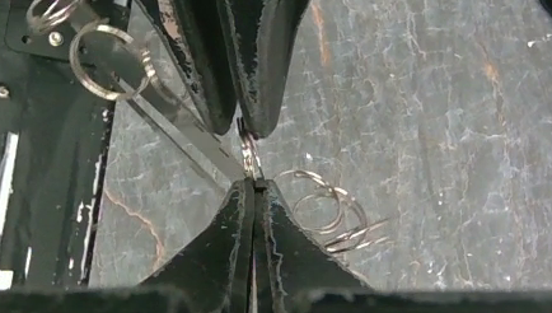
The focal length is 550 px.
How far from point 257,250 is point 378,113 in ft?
1.305

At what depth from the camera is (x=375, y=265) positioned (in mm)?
477

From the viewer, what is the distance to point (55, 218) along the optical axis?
1.306 ft

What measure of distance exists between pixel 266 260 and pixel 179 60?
5.5 centimetres

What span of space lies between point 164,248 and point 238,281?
35.3 cm

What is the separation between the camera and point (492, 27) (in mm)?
520

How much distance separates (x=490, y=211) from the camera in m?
0.514

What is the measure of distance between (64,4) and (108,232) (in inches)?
6.76

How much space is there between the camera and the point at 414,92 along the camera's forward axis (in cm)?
49.3

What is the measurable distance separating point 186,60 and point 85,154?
307 mm

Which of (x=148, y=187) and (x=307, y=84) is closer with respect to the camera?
(x=148, y=187)

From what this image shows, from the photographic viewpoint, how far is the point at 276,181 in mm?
452

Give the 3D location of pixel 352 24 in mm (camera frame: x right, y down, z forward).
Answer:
(67, -115, 476)

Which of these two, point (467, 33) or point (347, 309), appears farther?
point (467, 33)

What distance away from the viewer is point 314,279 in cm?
8.3

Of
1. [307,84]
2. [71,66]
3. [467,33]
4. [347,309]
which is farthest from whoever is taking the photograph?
[467,33]

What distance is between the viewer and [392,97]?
1.595 feet

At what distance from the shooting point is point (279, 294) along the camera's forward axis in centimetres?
7.7

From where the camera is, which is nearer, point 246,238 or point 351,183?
point 246,238

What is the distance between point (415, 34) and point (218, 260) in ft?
1.459

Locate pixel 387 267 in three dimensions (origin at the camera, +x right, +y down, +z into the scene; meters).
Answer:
(0.095, 0.095, 0.481)

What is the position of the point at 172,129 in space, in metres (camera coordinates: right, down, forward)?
(-0.081, -0.021, 0.425)

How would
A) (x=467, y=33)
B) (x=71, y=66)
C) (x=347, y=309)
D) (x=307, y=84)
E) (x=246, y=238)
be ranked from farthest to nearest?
(x=467, y=33)
(x=307, y=84)
(x=71, y=66)
(x=246, y=238)
(x=347, y=309)
